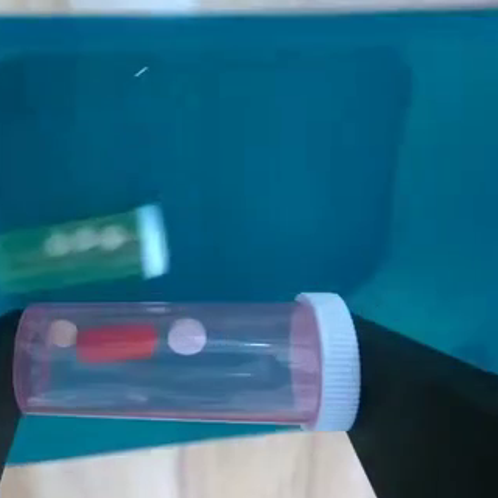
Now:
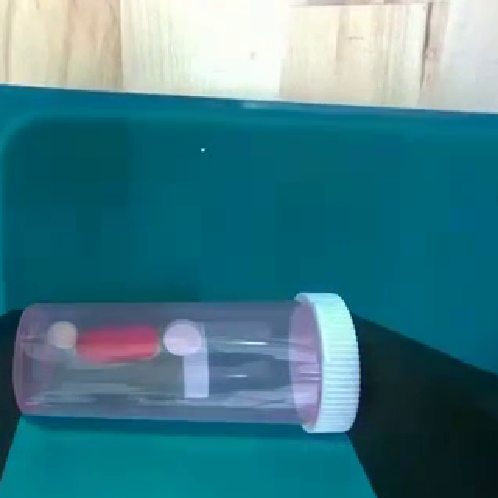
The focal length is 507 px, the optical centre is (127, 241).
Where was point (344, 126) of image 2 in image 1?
[249, 25]
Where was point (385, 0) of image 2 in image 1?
out of view
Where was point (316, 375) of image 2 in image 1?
moved
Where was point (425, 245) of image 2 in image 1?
[324, 114]
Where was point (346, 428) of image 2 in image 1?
on the gripper
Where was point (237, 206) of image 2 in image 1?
[175, 101]
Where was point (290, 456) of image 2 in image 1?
hidden
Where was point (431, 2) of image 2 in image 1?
out of view
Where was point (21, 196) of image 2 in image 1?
out of view
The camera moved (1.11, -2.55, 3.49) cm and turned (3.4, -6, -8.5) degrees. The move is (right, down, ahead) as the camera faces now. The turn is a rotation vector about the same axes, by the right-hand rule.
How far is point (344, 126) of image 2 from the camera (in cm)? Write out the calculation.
In image 1: (249, 25)
Lens distortion: small
Corrected for the turn = (249, 25) rotated by (-3.4, 6, 8.5) degrees = (332, 77)
Shift in y = 77 - 126 = -49 px
Pixels from centre = 77 - 241 = -164 px
Depth = (focal length * move down - pixels from centre * move ahead) / shift = (507 * (-2.55) - (-164) * 3.49) / (-49) = (-1292.85 - (-572.36)) / (-49) = -720.49 / (-49) = 14.7 cm
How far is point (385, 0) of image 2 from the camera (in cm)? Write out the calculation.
In image 1: out of view, so can't triangulate
Estimated depth ≈ 13.2 cm
